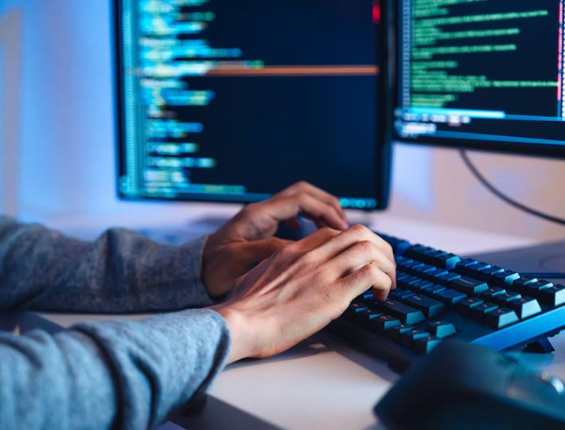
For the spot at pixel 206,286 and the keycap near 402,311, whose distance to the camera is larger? the spot at pixel 206,286
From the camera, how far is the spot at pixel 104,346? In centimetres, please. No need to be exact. roughly 83 cm
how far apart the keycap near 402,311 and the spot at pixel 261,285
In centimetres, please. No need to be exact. roughly 13 cm
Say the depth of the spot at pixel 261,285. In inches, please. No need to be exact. roughly 38 in
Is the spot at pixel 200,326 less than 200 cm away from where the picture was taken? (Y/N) Y
